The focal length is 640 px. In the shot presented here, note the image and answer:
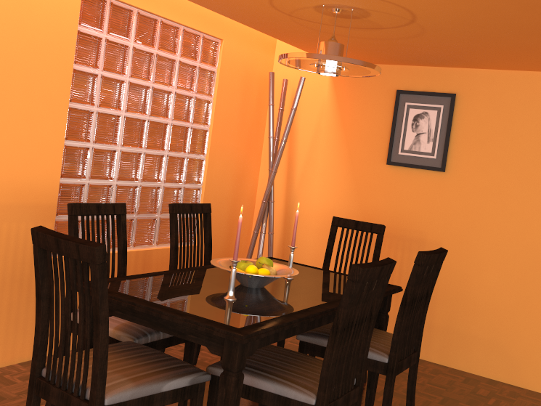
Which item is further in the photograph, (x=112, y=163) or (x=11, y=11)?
(x=112, y=163)

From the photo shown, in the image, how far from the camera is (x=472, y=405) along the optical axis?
123 inches

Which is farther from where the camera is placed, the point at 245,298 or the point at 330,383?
the point at 245,298

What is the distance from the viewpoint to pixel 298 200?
4.23 meters

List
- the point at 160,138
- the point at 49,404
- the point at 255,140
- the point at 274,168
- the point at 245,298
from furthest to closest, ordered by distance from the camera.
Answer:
the point at 255,140
the point at 274,168
the point at 160,138
the point at 49,404
the point at 245,298

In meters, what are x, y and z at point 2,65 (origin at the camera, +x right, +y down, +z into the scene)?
(-1.09, -0.56, 2.63)

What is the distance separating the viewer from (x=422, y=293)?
2.48 m

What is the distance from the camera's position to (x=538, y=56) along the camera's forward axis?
10.0 feet

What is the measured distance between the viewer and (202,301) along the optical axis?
2.10 m

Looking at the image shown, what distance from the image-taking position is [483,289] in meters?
3.61

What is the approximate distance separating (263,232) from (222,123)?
2.36 feet

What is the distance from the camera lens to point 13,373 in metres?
2.81

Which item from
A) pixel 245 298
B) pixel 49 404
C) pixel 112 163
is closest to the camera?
pixel 245 298

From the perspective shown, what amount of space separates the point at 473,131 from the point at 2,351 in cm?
267

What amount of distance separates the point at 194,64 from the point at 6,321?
1691 mm

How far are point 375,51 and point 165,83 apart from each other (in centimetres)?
117

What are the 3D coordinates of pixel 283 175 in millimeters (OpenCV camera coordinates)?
(88, -185, 4288)

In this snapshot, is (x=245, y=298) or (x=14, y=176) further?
(x=14, y=176)

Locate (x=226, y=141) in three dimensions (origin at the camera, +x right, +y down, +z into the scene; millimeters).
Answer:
(-271, -386, 4015)

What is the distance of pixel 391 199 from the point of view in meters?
3.89

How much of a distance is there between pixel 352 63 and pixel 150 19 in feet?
4.33

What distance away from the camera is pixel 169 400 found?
73.8 inches

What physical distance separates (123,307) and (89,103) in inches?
52.8
